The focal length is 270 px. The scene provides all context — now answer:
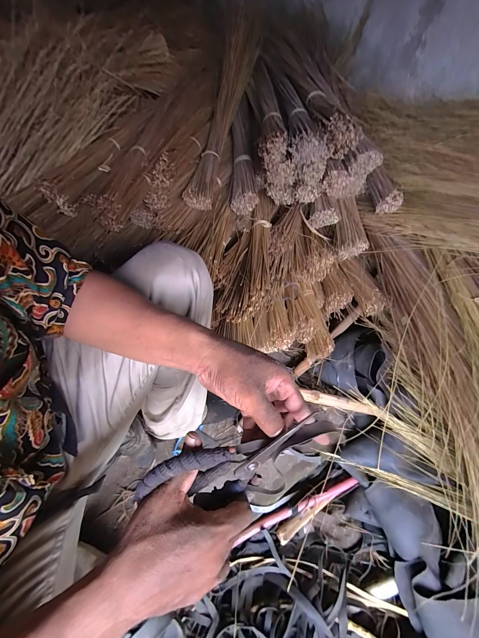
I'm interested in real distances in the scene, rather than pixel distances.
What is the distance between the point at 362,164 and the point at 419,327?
38.1 cm

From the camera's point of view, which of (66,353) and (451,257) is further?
(451,257)

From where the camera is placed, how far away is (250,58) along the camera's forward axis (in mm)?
808

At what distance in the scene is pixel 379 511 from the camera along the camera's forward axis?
59.0 cm

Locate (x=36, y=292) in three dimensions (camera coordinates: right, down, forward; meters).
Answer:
(-0.210, -0.026, 0.271)

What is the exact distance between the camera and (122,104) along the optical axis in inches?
26.36

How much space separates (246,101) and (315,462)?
953 millimetres

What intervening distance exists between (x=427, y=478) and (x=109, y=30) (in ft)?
4.181

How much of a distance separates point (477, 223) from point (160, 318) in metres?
0.698

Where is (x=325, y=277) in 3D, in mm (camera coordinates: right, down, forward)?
(250, -116, 791)

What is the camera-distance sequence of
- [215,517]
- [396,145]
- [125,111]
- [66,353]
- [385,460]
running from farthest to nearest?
[396,145]
[125,111]
[385,460]
[66,353]
[215,517]

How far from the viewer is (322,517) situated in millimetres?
626

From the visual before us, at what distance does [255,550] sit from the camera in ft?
1.951

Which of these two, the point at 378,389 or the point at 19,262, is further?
the point at 378,389

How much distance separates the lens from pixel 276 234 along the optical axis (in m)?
0.673

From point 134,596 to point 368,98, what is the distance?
4.000ft

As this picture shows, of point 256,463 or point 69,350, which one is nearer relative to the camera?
point 256,463

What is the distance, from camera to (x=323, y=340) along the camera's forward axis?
0.694m

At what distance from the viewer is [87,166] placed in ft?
2.029

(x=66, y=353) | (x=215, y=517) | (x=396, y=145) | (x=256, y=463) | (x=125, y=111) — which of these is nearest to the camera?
(x=215, y=517)

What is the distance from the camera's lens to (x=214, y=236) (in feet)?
2.111

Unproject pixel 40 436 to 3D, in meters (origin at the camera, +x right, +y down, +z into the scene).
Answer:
(-0.223, 0.133, 0.287)

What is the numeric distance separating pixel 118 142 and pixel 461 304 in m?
0.873
